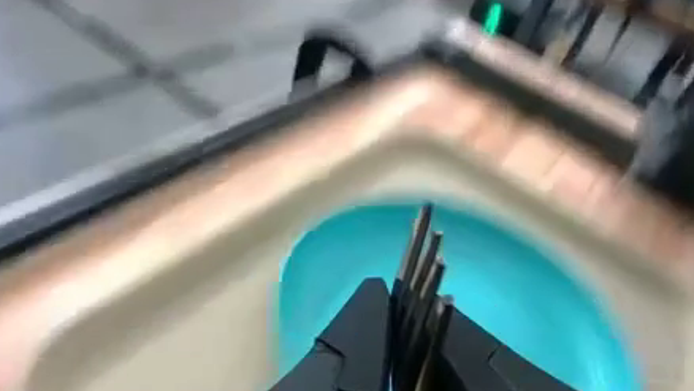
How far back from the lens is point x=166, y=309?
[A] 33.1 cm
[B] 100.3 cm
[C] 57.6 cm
[A] 33.1 cm
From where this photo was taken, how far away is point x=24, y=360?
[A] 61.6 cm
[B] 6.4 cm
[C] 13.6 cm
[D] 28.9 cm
[D] 28.9 cm
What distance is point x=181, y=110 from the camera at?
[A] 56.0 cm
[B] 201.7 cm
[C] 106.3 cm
[B] 201.7 cm
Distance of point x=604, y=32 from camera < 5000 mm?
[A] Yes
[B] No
[A] Yes
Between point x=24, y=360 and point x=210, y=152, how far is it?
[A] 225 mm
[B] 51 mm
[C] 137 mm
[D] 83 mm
[A] 225 mm
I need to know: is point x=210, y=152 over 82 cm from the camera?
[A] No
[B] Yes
[A] No
